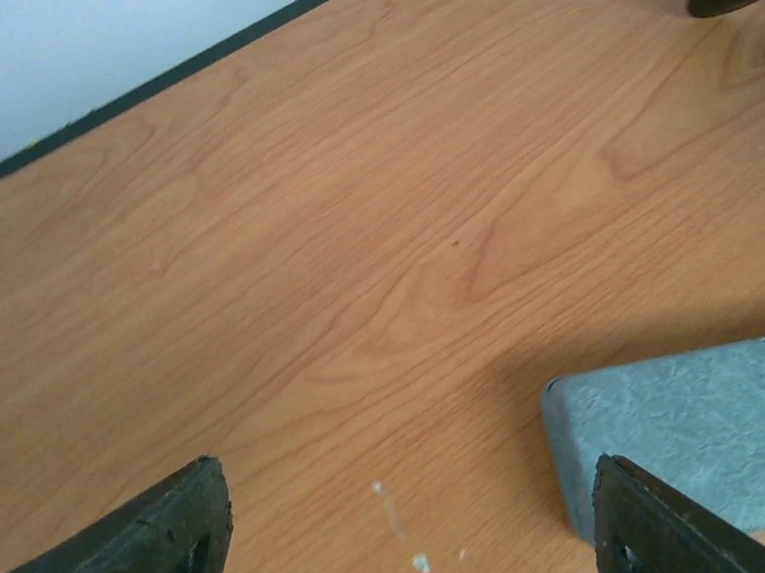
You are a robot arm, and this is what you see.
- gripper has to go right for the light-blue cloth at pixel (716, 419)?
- yes
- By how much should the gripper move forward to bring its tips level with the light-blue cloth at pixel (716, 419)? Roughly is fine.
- 8 centimetres more.
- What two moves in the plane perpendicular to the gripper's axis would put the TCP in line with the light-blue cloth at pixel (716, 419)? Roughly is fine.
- You'd move 11 centimetres right and 4 centimetres down.
